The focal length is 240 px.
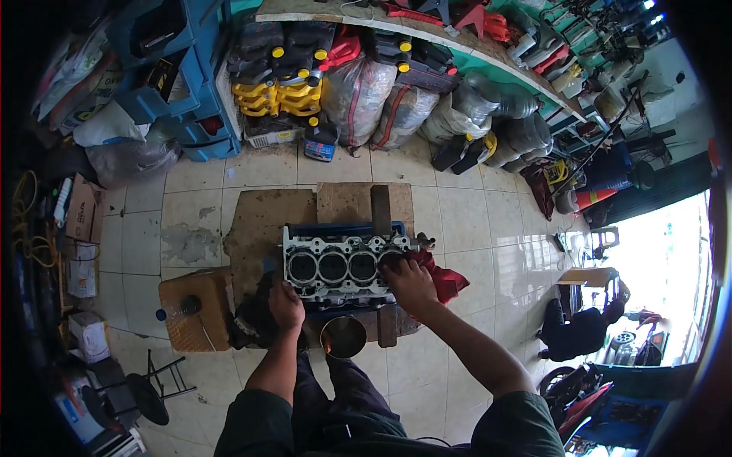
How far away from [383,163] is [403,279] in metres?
1.098

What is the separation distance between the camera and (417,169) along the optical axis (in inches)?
60.39

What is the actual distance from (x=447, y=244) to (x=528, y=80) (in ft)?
3.735

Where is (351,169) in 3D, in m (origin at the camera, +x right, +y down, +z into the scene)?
(-0.110, -0.358, 1.403)

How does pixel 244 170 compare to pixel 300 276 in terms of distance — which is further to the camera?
pixel 244 170

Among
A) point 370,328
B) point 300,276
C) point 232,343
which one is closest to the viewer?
point 300,276

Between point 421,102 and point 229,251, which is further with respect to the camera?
point 421,102

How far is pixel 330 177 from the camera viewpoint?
4.494 feet

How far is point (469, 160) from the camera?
1.411 m

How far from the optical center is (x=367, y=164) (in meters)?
1.435

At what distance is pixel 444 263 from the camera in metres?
1.460

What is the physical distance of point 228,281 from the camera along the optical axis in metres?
0.763

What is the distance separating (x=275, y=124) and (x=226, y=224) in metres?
0.611

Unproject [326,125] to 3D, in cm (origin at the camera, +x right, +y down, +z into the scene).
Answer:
(-21.0, -49.5, 105.1)

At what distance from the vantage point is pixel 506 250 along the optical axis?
5.571ft

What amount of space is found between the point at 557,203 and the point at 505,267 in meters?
1.372

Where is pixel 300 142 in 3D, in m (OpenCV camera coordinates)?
(-0.409, -0.507, 1.297)

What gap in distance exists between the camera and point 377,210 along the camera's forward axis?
0.744 meters

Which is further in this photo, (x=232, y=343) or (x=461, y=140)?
(x=461, y=140)

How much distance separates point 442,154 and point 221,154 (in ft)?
4.567

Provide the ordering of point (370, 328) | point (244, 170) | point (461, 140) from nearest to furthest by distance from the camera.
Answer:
point (370, 328) → point (244, 170) → point (461, 140)

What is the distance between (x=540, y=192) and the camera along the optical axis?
6.232ft

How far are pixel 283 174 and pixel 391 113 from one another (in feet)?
2.330
